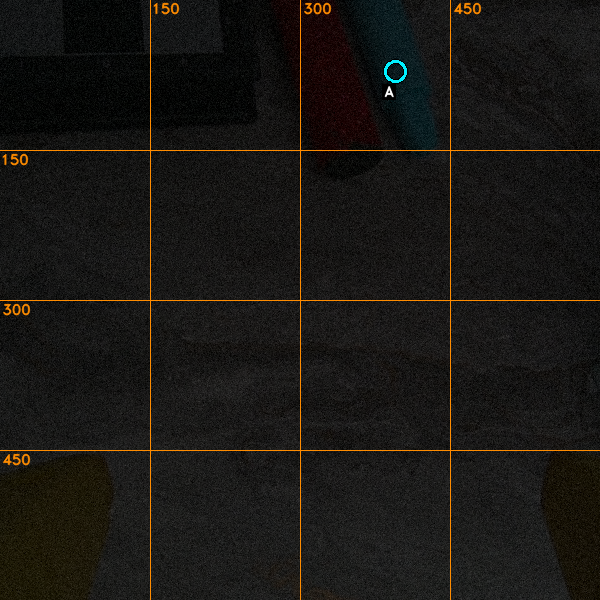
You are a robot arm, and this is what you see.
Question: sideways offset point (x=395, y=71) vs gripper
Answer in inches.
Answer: Right: 1.7 in.

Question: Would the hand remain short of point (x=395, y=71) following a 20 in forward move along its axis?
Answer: No.

